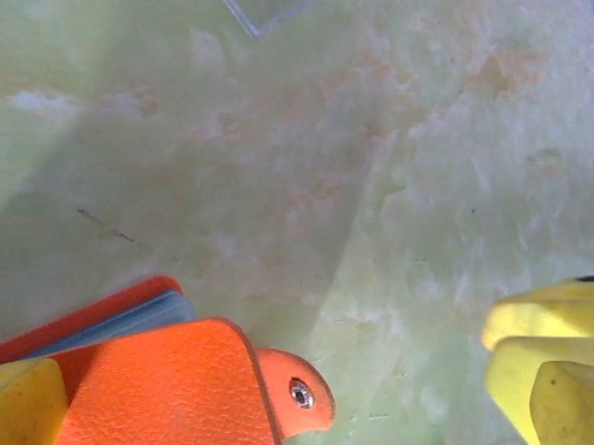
Prompt: Camera-wise, point (502,99) or point (233,381), which is closer?
Response: Between point (502,99) and point (233,381), the lens is nearest to point (233,381).

Prompt: What's the camera's distance to point (313,16)?
Response: Measured from the camera, point (313,16) is 198 mm away.

Prompt: Point (297,432): more than 80 mm from the lens or not? Answer yes or no.
Response: Yes.

Prompt: Which sits further from the lens, point (67,259) or point (172,385)?
Response: Comparing how far point (172,385) and point (67,259) are from the camera, the farther is point (67,259).

Prompt: Where along the depth axis is point (64,16), counting from the camera?
Response: Point (64,16) sits 128 mm from the camera.

Prompt: Could you tell me how far apart point (233,381) and point (297,432) really are?
Response: Measured in 3D, the distance from point (233,381) to point (297,432) is 80 mm.

